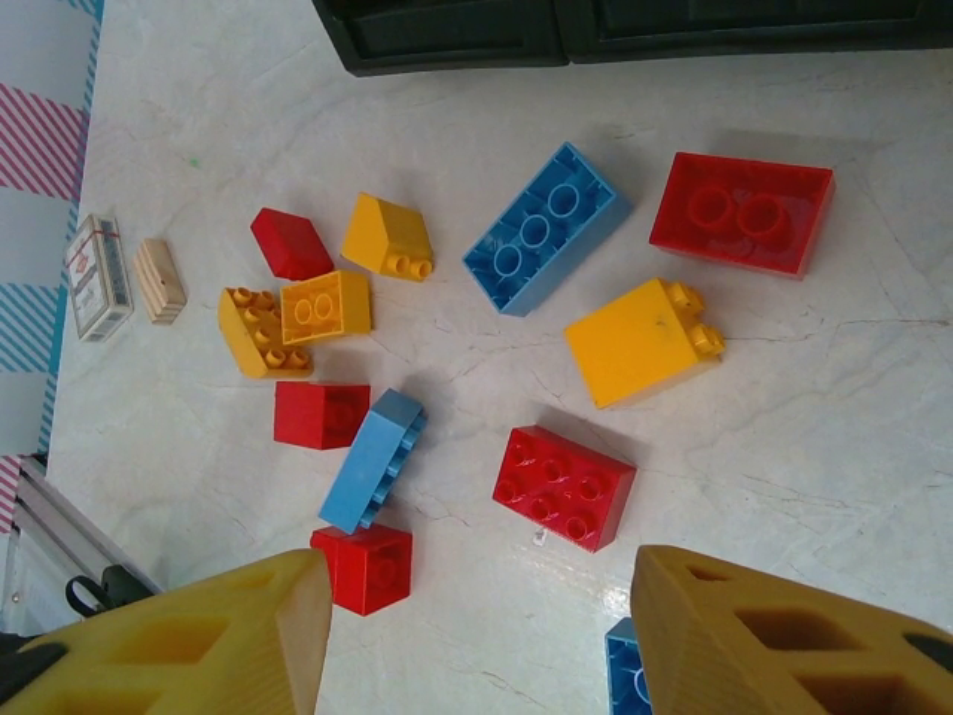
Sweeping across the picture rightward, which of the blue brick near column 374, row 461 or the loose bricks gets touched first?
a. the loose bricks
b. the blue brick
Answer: b
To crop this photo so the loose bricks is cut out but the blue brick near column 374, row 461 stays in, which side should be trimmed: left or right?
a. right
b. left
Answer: a
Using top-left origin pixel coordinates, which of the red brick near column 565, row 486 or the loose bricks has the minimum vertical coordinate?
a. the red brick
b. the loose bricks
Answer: b
